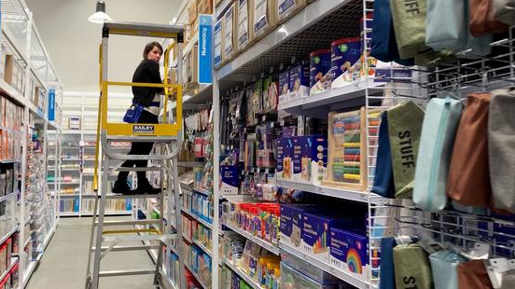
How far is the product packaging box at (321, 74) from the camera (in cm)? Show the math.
Endpoints: (320, 49), (320, 91)
Actual size ≈ 20.0 cm
Size in the image = 91 − 49 = 42 px
Focal length ≈ 470 px
Depth = focal length × actual size / size in the image = 470 × 20.0 / 42 = 223.8 cm
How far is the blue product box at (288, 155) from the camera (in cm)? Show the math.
Endpoints: (288, 136), (287, 179)
Actual size ≈ 21.3 cm
Size in the image = √((288 − 287)² + (179 − 136)²) = 43 px
Depth = focal length × actual size / size in the image = 470 × 21.3 / 43 = 232.8 cm
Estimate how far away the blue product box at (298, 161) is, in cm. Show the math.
Endpoints: (298, 136), (296, 180)
Actual size ≈ 20.9 cm
Size in the image = √((298 − 296)² + (180 − 136)²) = 44 px
Depth = focal length × actual size / size in the image = 470 × 20.9 / 44 = 223.2 cm
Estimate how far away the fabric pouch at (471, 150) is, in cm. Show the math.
Endpoints: (469, 94), (469, 206)
Actual size ≈ 24.7 cm
Size in the image = 206 − 94 = 112 px
Depth = focal length × actual size / size in the image = 470 × 24.7 / 112 = 103.7 cm
